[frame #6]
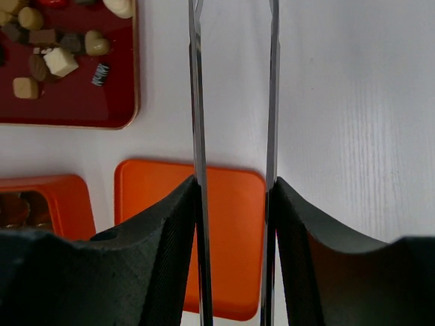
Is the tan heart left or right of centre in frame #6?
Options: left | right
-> left
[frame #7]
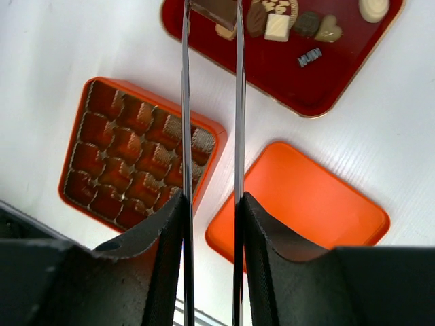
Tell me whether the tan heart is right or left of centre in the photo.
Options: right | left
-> right
